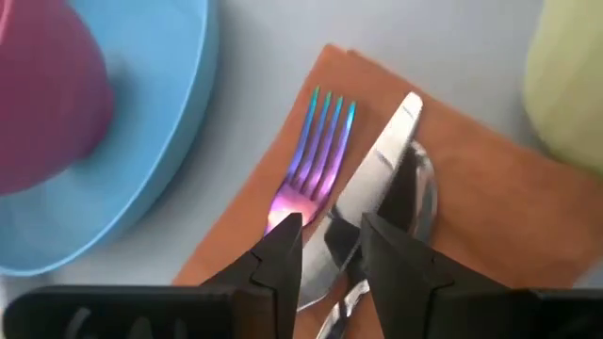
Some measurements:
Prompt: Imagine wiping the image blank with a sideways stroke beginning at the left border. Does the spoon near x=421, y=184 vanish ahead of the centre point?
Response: no

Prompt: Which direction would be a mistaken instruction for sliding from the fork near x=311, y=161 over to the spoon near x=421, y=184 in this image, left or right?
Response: left

